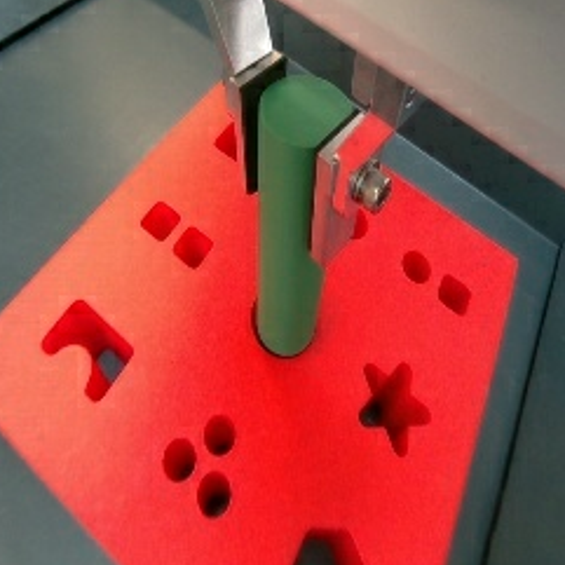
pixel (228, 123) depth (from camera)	25.8 cm
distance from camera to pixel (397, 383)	21.0 cm
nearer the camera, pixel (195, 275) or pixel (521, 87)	pixel (521, 87)
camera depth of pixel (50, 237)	26.4 cm
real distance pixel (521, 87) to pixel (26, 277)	29.0 cm
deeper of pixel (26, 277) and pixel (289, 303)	pixel (26, 277)
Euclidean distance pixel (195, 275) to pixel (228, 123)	9.7 cm
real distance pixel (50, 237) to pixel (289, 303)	20.3 cm
